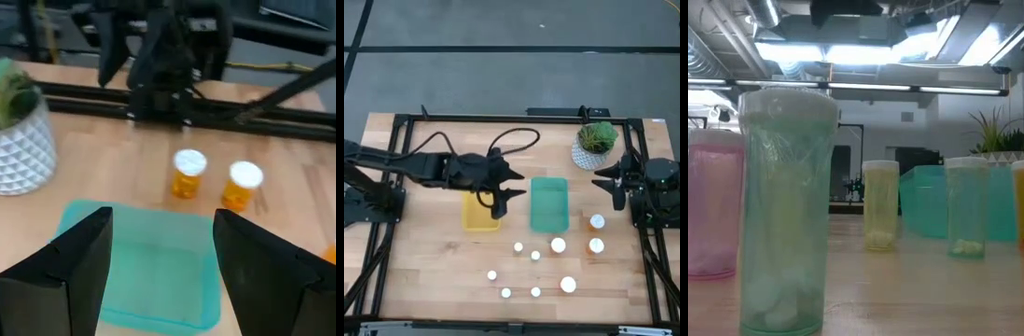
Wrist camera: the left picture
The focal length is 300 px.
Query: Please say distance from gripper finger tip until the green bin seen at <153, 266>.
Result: 11.9 in
